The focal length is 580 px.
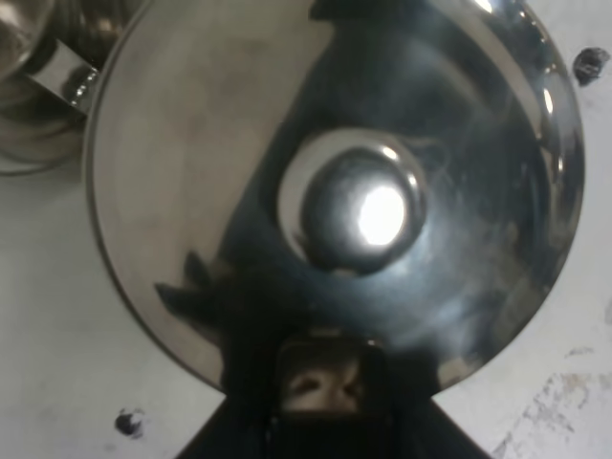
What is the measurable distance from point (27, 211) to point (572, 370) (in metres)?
0.181

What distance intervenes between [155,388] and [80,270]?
0.045m

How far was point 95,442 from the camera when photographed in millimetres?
190

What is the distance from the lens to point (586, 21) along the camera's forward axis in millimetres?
184

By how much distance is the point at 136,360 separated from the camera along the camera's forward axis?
0.621 ft

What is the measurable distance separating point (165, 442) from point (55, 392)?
3.9 cm

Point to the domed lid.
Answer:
(356,203)

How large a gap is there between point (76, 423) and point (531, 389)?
0.146m

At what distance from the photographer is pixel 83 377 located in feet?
0.624

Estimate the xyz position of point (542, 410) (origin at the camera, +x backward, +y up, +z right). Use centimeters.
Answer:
(-18.5, -5.6, 7.3)

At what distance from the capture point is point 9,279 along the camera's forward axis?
191 mm

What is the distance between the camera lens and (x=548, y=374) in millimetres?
185

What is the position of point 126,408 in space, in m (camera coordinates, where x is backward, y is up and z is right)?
(-0.189, -0.057, -0.060)

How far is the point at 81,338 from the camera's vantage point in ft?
0.624

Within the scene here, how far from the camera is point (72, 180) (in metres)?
0.189
